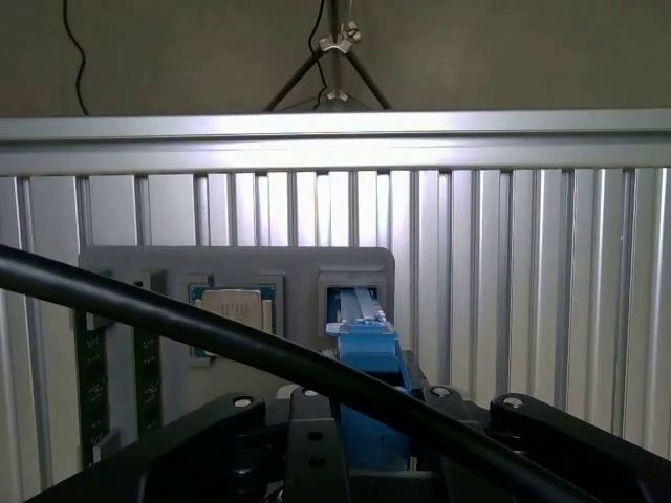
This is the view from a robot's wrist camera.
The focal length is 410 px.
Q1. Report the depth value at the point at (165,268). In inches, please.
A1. About 10.5 in

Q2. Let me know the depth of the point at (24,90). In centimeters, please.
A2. About 111.3 cm

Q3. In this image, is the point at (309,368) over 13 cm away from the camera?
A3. No

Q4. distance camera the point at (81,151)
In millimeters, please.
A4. About 270 mm

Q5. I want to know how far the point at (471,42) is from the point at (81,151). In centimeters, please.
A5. About 112.0 cm

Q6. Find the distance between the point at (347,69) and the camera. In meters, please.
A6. About 0.931 m

